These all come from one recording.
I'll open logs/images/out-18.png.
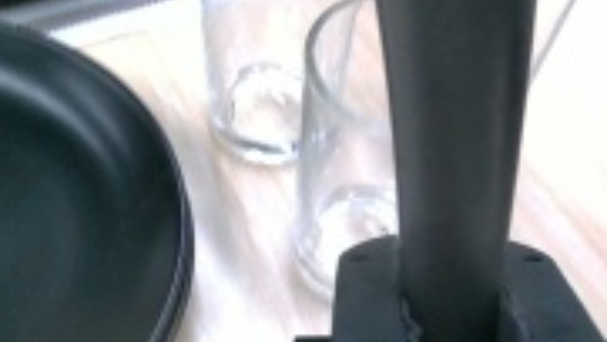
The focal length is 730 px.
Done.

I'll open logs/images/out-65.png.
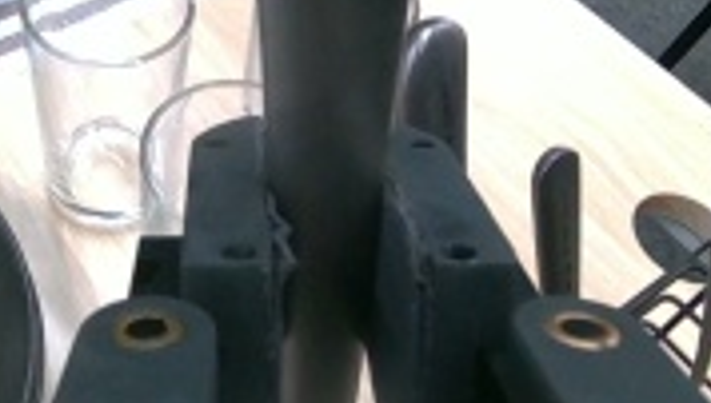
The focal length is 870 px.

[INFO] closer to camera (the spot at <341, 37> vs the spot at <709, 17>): the spot at <341, 37>
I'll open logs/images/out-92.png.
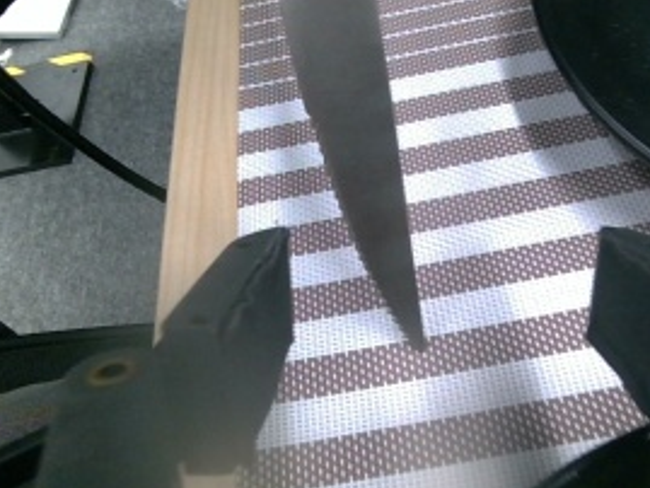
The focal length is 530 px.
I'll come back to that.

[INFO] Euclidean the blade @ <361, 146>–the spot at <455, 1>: 0.130 metres
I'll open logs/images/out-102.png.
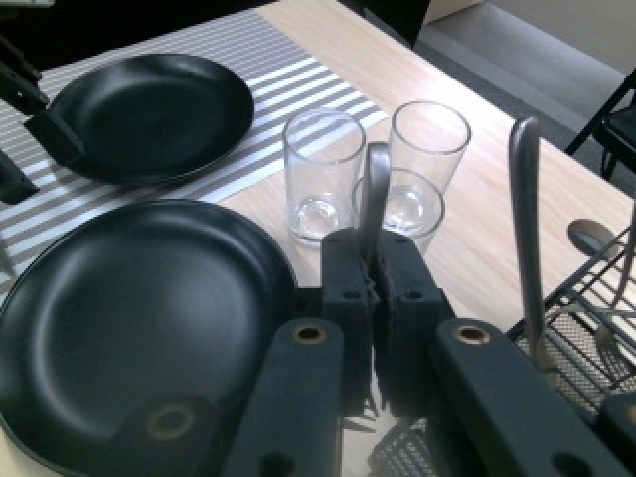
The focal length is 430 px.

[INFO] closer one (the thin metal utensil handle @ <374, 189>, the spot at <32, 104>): the thin metal utensil handle @ <374, 189>
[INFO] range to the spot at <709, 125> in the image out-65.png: 0.484 metres
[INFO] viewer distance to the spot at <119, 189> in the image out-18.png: 0.289 metres
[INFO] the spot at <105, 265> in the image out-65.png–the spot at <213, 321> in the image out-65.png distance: 0.301 metres
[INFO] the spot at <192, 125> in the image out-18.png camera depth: 0.343 metres
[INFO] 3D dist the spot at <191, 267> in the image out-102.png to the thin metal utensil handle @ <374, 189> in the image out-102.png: 0.294 metres
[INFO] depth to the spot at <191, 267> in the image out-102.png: 0.359 metres
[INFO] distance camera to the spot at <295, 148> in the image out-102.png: 0.353 metres
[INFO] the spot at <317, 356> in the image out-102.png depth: 0.065 metres
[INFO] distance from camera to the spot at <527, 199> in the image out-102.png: 0.179 metres
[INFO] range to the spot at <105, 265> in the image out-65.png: 0.358 metres
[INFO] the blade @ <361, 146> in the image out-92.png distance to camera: 0.118 metres
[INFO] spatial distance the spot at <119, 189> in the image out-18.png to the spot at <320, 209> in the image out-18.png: 0.085 metres
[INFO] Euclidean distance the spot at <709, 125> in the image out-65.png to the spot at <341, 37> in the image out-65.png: 0.449 metres
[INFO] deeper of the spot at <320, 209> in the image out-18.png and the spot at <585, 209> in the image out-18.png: the spot at <585, 209> in the image out-18.png
